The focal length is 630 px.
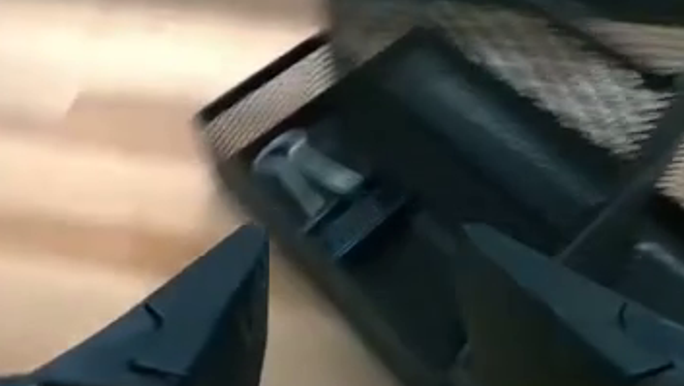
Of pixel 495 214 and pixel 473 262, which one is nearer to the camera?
pixel 473 262

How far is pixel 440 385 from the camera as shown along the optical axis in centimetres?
17.5

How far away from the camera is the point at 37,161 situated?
0.23m

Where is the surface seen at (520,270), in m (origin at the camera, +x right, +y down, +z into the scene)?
(0.024, 0.010, 0.088)

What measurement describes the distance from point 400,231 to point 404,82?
0.05 m

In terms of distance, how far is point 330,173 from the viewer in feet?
0.70

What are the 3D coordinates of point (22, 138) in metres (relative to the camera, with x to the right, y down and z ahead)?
(-0.123, -0.021, 0.236)

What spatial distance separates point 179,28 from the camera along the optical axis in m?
0.27

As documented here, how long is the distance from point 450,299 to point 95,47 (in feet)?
0.58

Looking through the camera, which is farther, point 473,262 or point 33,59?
point 33,59

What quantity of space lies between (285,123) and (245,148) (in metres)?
0.02

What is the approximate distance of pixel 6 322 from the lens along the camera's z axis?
198 mm

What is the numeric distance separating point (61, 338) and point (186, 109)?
0.10 meters

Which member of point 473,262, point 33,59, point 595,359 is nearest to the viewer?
point 595,359

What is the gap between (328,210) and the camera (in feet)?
0.69

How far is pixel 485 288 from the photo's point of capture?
0.10m

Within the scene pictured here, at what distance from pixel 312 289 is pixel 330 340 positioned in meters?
0.02

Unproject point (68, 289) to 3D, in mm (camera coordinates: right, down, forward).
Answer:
(-89, 31, 204)

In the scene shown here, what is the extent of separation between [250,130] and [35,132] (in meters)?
0.09

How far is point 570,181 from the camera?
0.22m

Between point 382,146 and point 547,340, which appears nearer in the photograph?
point 547,340

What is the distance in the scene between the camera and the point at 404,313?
7.76 inches

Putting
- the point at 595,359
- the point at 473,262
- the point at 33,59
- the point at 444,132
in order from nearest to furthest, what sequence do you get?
the point at 595,359
the point at 473,262
the point at 444,132
the point at 33,59
